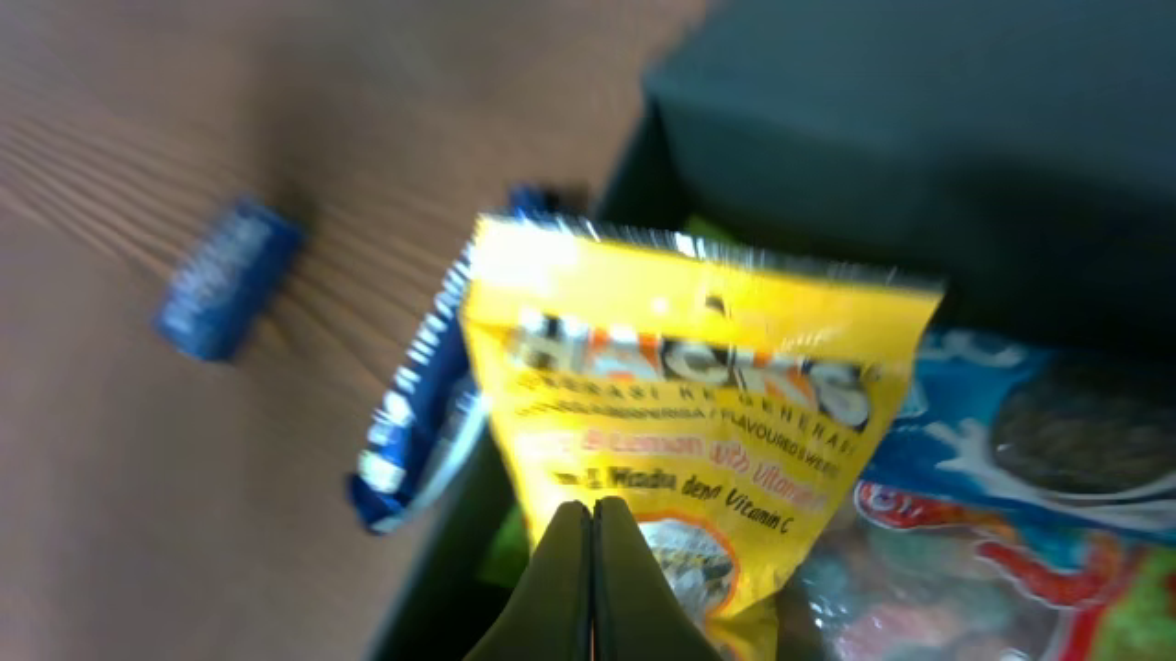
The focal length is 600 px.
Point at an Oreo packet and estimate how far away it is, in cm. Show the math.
Location: (1035, 428)
Endpoints: (1019, 510), (1050, 349)
Span in pixels = sqrt((1050 - 1019)**2 + (510 - 349)**2) = 164 px
Physical span ~ 4.1 cm
Depth = focal length * physical span / span in pixels = 600 * 4.1 / 164 = 15.0 cm
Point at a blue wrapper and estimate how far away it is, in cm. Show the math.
Location: (226, 278)
Endpoints: (182, 349), (269, 211)
Span in pixels = sqrt((269 - 182)**2 + (349 - 211)**2) = 163 px
Physical span ~ 7.6 cm
Depth = focal length * physical span / span in pixels = 600 * 7.6 / 163 = 28.0 cm
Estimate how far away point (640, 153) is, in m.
0.174
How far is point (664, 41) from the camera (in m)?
0.267
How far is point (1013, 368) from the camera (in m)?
0.147
